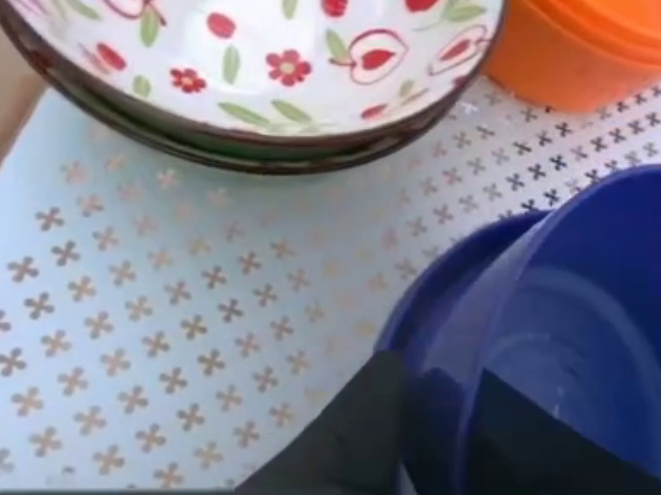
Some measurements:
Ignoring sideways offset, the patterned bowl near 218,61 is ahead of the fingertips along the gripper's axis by 9.2 centimeters.
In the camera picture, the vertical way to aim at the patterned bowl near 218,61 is up.
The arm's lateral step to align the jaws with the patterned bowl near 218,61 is 5.8 centimeters to the left.
